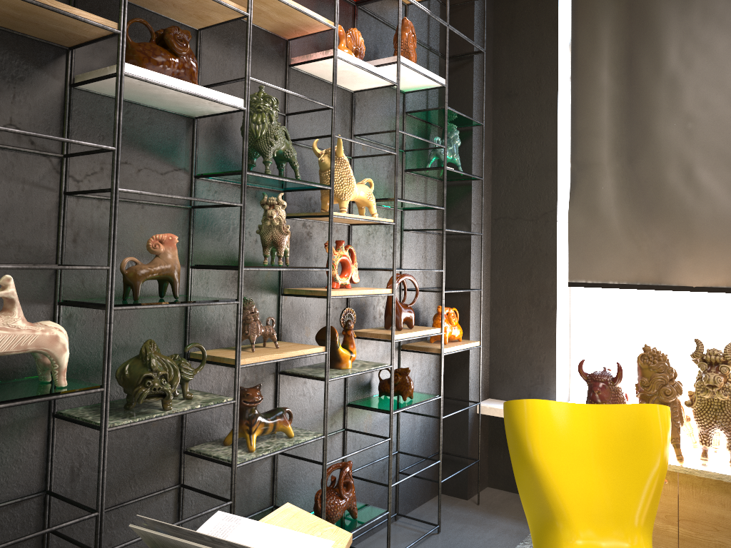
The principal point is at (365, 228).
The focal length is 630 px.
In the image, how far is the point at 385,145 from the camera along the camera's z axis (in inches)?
135

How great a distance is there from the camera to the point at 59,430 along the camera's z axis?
1.92m

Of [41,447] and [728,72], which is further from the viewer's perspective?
[728,72]

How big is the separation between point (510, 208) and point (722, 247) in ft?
4.01

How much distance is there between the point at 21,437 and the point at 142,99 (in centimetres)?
110

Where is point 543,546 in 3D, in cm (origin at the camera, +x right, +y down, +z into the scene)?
(68, 121, 240)

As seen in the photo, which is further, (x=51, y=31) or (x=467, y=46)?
(x=467, y=46)

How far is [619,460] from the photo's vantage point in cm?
243

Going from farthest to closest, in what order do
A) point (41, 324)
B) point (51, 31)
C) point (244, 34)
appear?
point (244, 34)
point (51, 31)
point (41, 324)

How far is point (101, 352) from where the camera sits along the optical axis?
204cm

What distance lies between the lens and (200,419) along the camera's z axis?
7.78ft

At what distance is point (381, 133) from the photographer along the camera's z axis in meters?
3.10

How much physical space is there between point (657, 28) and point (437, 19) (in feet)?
4.29

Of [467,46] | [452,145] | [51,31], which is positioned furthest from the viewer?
[467,46]

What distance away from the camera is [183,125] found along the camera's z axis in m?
2.32

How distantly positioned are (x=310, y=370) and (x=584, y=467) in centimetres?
117

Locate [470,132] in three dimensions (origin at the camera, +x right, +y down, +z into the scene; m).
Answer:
(0.65, -0.60, 3.94)

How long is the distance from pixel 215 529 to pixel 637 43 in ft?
11.0

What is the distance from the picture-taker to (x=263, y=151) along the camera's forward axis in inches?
93.9

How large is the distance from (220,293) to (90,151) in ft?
2.66

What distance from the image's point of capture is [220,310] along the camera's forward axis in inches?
96.8

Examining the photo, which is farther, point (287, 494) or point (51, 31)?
point (287, 494)

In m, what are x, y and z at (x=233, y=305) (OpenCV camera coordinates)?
(-0.53, 0.31, 2.51)
